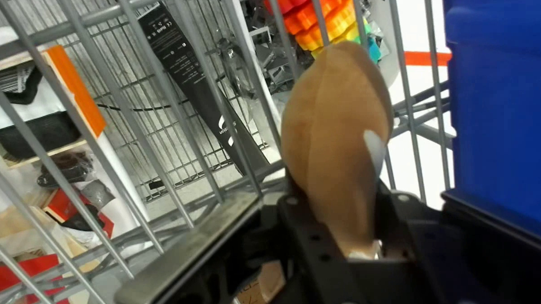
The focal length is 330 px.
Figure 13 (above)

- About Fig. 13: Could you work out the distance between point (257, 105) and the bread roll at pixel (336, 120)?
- 56.9 centimeters
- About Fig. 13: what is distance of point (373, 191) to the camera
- 12.9 centimeters
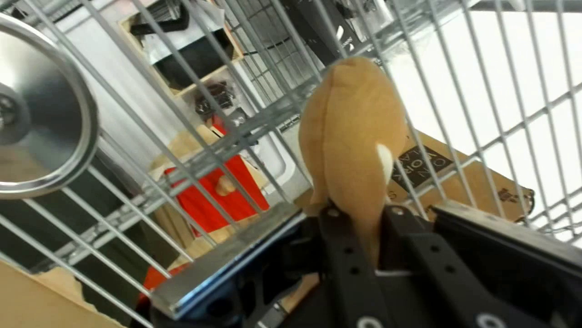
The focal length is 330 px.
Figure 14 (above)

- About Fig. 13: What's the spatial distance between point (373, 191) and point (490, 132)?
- 8.5 centimeters
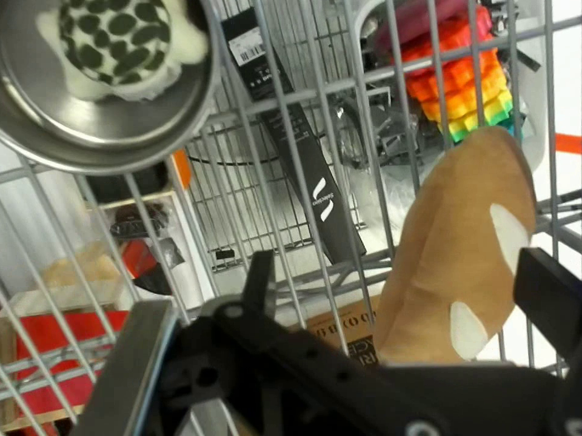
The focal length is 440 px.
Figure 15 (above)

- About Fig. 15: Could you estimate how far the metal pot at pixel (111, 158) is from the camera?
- 19.1 centimeters
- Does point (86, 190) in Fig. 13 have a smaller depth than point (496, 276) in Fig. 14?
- No
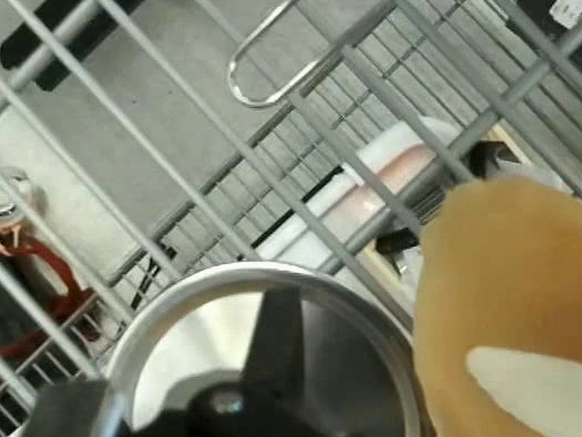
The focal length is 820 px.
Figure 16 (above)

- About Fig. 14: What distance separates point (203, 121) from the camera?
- 56.6 centimeters
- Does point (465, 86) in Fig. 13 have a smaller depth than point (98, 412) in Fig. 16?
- No
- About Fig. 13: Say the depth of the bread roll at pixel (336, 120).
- 12.6 centimeters
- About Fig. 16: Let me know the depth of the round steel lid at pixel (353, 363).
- 24.8 centimeters
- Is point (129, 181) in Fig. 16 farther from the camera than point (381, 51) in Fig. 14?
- Yes
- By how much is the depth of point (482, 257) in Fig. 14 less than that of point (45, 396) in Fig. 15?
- 31.0 centimeters
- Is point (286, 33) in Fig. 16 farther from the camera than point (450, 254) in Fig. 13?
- Yes
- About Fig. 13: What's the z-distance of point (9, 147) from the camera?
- 46.5 centimeters
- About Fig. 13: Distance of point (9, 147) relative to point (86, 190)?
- 12.2 centimeters
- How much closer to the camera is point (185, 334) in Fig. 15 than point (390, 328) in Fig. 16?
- 12.8 centimeters
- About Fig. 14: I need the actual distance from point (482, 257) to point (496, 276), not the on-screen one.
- 0.6 centimeters
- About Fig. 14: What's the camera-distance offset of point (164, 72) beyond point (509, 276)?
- 41.6 centimeters
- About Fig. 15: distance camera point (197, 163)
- 83.4 centimeters
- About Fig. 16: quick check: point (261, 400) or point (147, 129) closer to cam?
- Point (261, 400)
